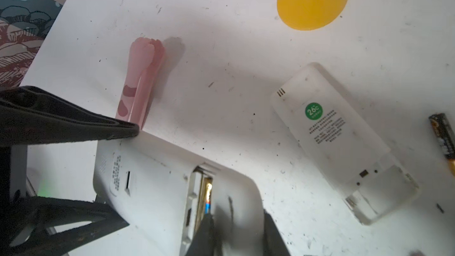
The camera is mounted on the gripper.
On a round trip from its current spot to the black-and-gold battery at (450, 145) and back, does the gripper's return leg head left in the camera view?
=> yes
If a tool sits on the right side of the black-and-gold battery at (450, 145) in the camera's view and pushes it sideways, will the black-and-gold battery at (450, 145) move away from the gripper?
=> no
